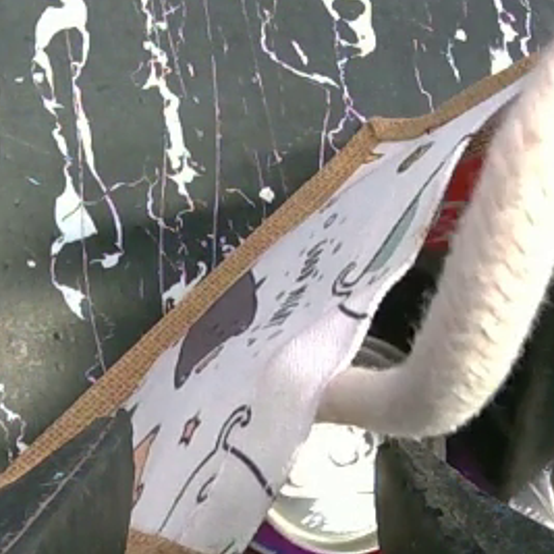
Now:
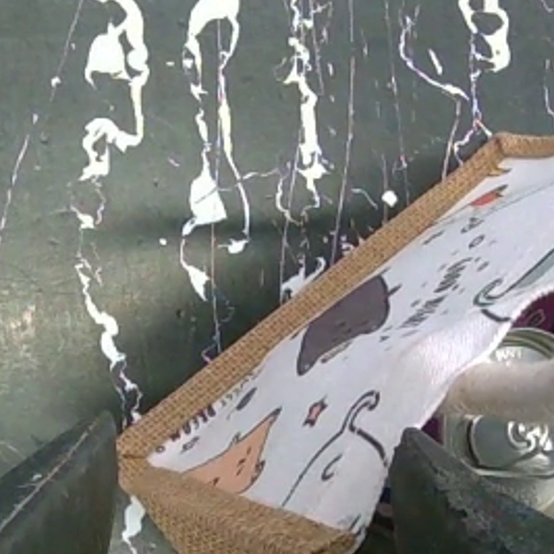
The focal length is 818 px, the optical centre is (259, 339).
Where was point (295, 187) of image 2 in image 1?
[166, 193]
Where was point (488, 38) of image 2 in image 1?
[352, 24]
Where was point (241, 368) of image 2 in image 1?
[128, 384]
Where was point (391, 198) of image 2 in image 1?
[268, 194]
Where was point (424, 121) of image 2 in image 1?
[294, 113]
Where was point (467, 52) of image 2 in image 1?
[332, 40]
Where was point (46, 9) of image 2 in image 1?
out of view
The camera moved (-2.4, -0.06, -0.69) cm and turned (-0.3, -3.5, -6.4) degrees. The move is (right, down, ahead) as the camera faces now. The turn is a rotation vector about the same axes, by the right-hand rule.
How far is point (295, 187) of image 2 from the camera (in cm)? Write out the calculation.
Match in image 1: (166, 193)
Lens distortion: small
With the camera's turn undone = (166, 193) rotated by (0.3, 3.5, 6.4) degrees = (233, 183)
Parallax in x = 233 - 295 = -62 px
Pixels from centre = 233 - 259 = -26 px
Depth = (focal length · move right - pixels from centre · move ahead) / parallax = (818 · (-2.4) - (-26) · (-0.69)) / (-62) = (-1963.2 - 17.94) / (-62) = -1981.14 / (-62) = 32.0 cm
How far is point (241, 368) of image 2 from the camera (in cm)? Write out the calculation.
Match in image 1: (128, 384)
Lens distortion: small
With the camera's turn undone = (128, 384) rotated by (0.3, 3.5, 6.4) degrees = (175, 367)
Parallax in x = 175 - 241 = -66 px
Pixels from centre = 175 - 259 = -84 px
Depth = (focal length · move right - pixels from centre · move ahead) / parallax = (818 · (-2.4) - (-84) · (-0.69)) / (-66) = (-1963.2 - 57.96) / (-66) = -2021.16 / (-66) = 30.6 cm
